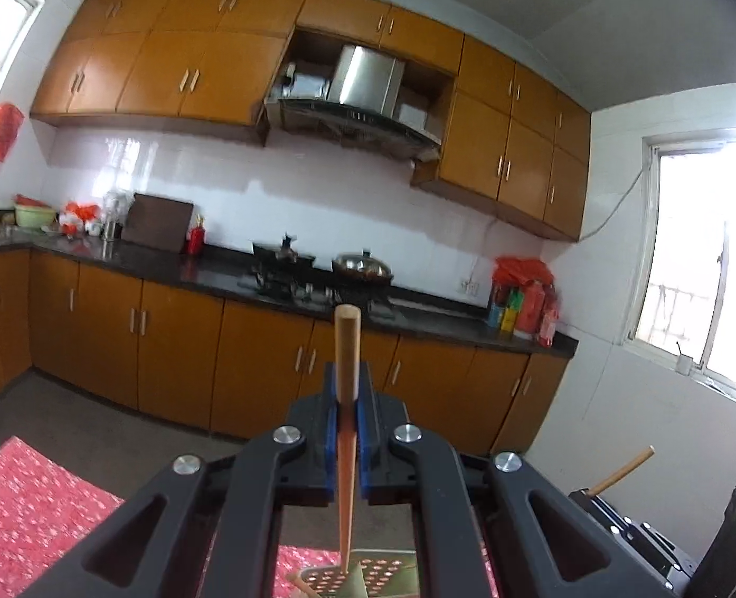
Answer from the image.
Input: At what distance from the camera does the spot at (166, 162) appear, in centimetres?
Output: 152.4 centimetres.
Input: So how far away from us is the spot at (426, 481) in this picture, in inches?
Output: 2.5 inches.
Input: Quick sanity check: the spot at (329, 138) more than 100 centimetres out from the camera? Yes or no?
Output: Yes.
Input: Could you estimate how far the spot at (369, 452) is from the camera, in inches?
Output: 3.0 inches.
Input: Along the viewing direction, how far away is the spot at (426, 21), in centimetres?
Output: 130.6 centimetres.
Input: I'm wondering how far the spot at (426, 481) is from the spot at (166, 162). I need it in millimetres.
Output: 2068 millimetres.
